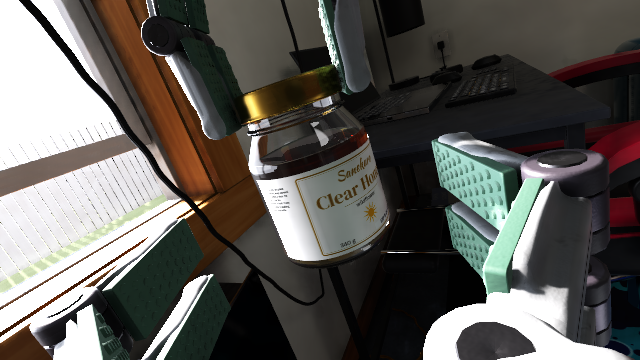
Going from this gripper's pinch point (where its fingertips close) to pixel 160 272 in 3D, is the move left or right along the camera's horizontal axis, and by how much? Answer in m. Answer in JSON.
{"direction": "left", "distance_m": 0.057}

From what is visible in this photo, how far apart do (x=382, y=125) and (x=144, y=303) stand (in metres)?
0.681

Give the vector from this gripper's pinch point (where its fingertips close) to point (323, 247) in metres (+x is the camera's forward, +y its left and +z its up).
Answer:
(0.026, -0.001, -0.011)

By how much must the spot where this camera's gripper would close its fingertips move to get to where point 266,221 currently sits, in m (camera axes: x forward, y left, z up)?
(0.578, 0.128, -0.075)

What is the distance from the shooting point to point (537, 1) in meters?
1.230

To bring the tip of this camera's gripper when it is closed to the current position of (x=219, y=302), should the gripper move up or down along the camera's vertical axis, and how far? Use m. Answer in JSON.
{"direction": "down", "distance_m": 0.032}

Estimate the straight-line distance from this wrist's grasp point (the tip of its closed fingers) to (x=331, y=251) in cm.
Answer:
3.0

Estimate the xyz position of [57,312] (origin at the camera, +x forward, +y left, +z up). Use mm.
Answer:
(77, 68, -34)

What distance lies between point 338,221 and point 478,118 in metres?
0.472

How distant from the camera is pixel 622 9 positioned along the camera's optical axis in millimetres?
1143

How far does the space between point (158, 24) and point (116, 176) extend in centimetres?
748.3

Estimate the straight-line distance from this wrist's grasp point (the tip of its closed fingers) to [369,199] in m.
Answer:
0.040

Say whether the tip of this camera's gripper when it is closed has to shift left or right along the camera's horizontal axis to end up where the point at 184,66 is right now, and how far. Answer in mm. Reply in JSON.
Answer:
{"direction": "left", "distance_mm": 61}

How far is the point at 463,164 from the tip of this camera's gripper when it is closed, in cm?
6.2

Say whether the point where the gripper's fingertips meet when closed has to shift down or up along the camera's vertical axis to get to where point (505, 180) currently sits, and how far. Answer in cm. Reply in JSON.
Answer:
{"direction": "up", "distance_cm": 2.3}

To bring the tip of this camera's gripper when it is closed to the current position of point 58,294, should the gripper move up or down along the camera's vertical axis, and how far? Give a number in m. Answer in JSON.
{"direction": "down", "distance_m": 0.115}

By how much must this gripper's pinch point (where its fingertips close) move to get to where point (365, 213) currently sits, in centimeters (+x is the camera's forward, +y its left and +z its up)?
(2.7, -2.3, 0.6)

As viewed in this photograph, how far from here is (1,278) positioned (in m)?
4.651

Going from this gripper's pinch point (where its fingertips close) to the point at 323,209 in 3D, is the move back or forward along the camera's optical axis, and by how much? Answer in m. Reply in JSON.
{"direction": "forward", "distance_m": 0.019}

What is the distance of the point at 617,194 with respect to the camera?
634 mm
